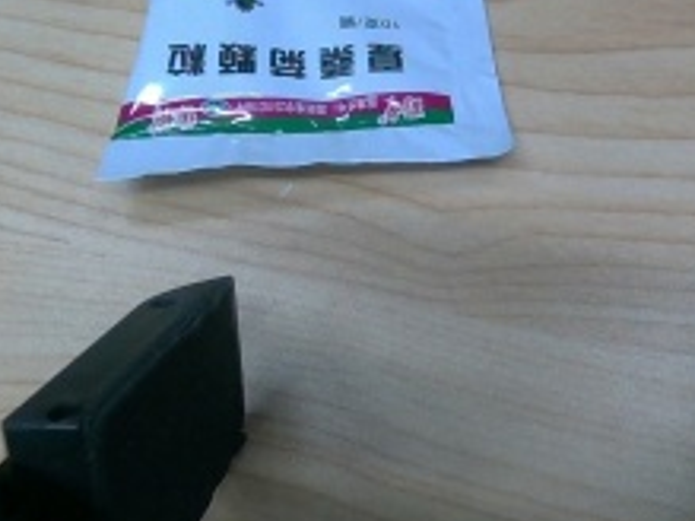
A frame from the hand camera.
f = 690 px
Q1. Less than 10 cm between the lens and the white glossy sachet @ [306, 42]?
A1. No.

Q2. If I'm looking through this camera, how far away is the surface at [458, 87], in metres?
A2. 0.129 m.

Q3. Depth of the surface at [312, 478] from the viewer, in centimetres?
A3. 9.8 cm.

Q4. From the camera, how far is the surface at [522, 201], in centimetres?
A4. 11.7 cm.

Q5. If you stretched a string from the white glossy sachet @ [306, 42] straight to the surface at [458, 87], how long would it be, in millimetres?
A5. 30 mm.

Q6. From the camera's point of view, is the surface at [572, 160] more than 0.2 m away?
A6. No.

